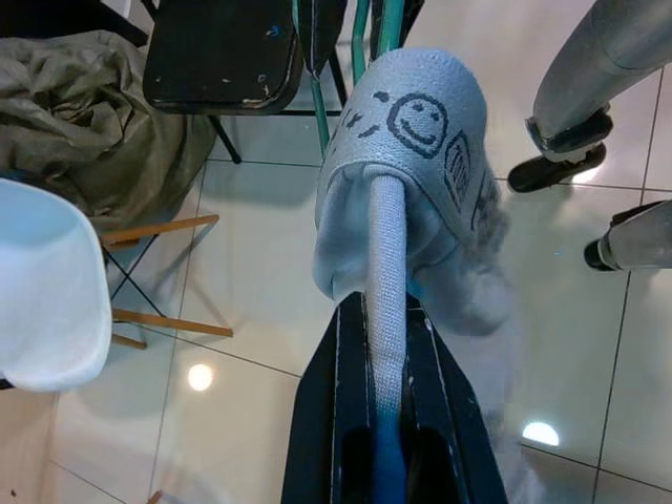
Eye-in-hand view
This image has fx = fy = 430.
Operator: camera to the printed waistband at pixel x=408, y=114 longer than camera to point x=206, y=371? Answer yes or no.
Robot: no
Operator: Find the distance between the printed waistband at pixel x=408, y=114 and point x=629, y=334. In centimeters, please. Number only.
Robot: 96.0
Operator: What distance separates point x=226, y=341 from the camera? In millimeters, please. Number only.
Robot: 1150
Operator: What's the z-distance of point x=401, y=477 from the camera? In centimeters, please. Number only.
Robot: 6.9
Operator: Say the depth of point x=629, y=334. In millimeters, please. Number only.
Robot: 852
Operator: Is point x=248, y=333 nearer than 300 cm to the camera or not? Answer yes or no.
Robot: yes
